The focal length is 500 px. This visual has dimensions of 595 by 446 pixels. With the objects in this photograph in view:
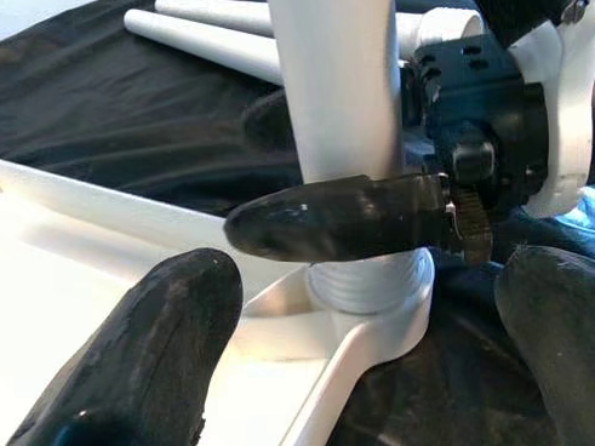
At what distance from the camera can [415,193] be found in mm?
136

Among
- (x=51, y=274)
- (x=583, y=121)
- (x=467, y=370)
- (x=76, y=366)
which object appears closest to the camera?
(x=76, y=366)

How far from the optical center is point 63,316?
24.9cm

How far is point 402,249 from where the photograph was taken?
0.142 meters

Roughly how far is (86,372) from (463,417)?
0.157 metres

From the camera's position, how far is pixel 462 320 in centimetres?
20.5

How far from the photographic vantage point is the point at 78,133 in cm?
38.4

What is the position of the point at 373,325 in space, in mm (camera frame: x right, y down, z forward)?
(29, 39, 186)

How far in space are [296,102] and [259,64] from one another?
24.2 cm

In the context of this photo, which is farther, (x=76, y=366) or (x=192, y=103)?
(x=192, y=103)

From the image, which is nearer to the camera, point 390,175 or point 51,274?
point 390,175

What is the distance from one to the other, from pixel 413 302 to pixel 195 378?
0.405 feet

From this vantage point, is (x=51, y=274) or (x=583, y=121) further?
(x=51, y=274)

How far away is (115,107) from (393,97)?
12.60 inches

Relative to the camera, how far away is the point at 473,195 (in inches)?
5.52

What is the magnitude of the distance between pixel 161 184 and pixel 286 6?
211mm

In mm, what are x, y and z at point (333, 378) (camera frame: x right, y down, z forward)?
(13, 55, 173)

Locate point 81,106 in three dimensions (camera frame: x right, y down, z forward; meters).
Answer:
(-0.174, -0.094, 0.414)

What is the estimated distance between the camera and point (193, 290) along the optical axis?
0.080 m

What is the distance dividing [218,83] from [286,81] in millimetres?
275

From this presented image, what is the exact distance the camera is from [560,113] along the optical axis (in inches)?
5.34

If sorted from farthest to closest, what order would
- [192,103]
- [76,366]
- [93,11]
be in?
[93,11]
[192,103]
[76,366]

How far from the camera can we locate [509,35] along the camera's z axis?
0.124 metres
